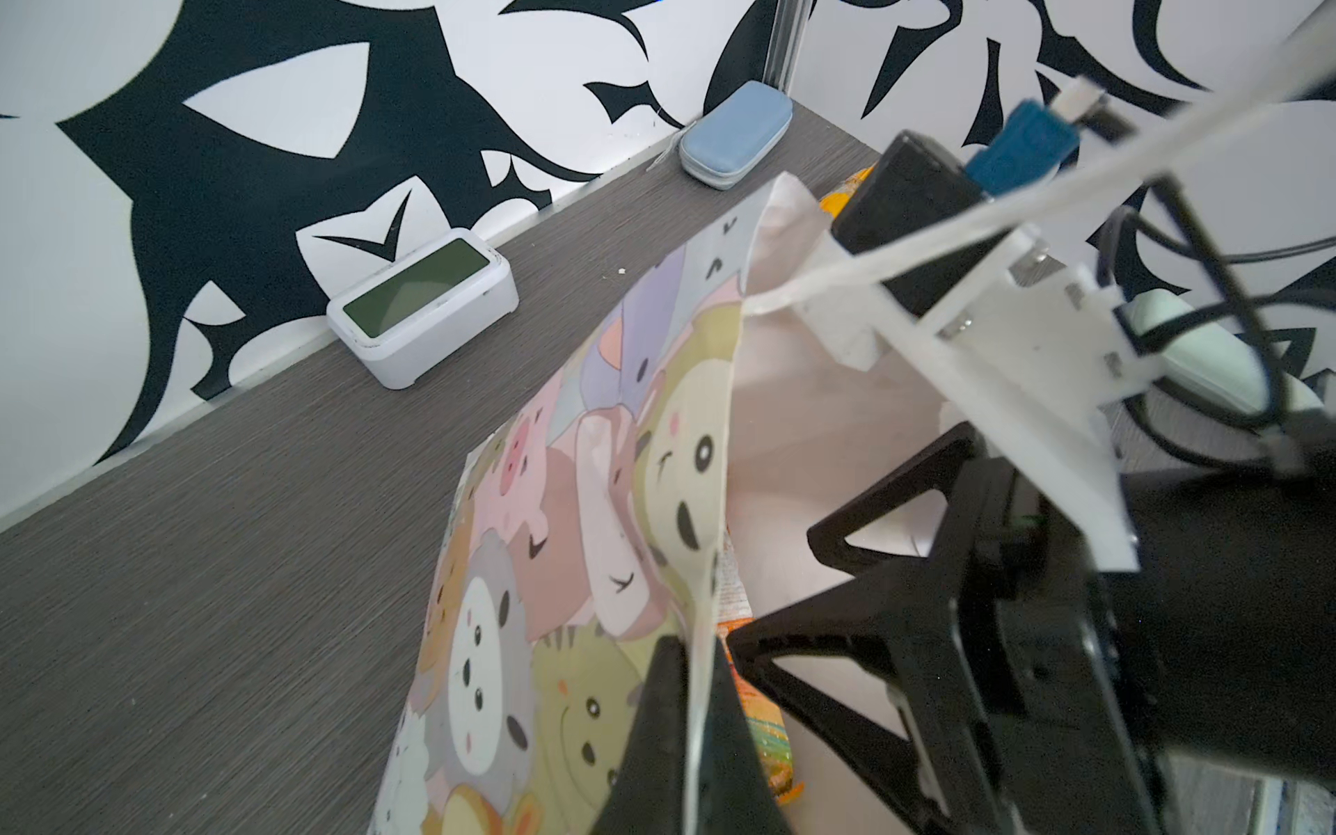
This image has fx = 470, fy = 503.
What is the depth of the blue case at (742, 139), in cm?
57.5
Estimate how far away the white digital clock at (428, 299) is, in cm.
36.0
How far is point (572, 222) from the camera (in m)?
0.506
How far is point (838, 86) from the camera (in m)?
0.675
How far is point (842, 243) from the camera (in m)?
0.109
